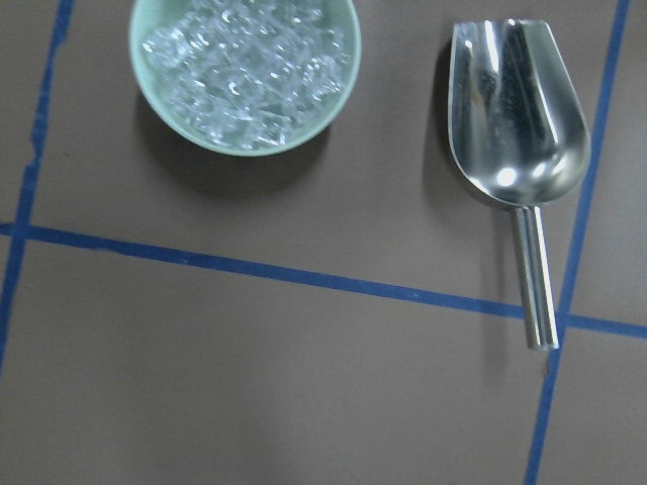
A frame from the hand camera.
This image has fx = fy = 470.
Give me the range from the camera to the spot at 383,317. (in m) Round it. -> 0.35
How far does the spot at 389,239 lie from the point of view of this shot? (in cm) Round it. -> 35
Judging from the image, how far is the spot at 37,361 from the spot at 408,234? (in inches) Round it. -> 11
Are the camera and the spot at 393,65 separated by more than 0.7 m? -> no
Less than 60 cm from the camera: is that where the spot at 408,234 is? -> yes
